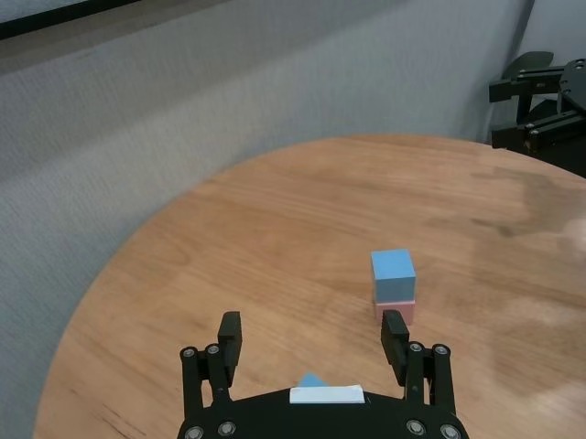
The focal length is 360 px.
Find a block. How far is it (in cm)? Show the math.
Location: (394, 272)
Endpoints: (391, 249), (396, 301)
Size in the image = √((396 - 391)² + (301 - 249)²) = 52 px
Real size ≈ 4.1 cm
Depth = focal length × real size / size in the image = 360 × 4.1 / 52 = 28.4 cm
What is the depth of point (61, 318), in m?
0.464
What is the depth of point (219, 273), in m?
0.388
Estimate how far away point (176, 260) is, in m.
0.415
